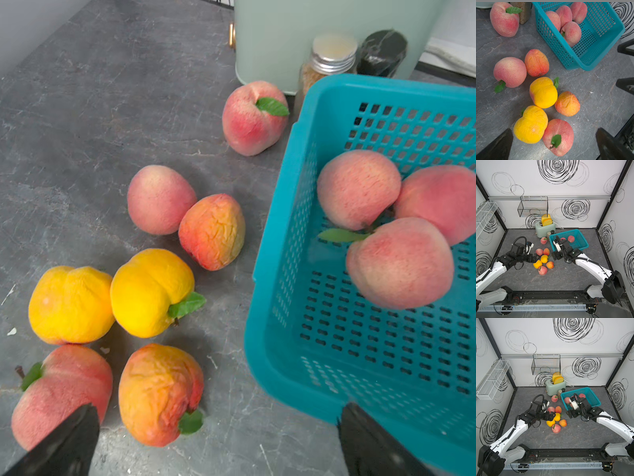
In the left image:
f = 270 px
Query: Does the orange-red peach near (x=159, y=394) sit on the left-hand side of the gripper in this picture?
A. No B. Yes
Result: B. Yes
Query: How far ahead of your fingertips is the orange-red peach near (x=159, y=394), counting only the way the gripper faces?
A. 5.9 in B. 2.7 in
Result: B. 2.7 in
